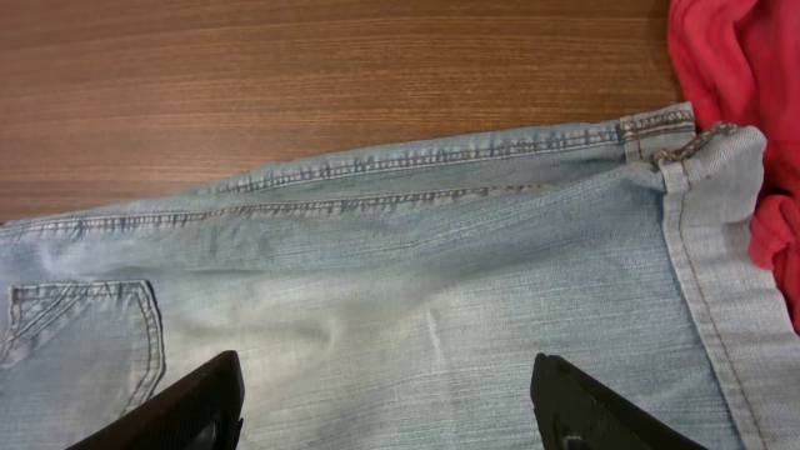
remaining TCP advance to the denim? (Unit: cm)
13.4
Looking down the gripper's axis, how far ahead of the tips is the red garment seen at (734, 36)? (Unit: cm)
15.1
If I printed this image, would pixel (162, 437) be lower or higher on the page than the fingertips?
Lower.
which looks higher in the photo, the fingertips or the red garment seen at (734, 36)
The red garment seen at (734, 36).
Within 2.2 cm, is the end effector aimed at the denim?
No.
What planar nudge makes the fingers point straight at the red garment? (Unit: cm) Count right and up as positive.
(16.8, 7.3)
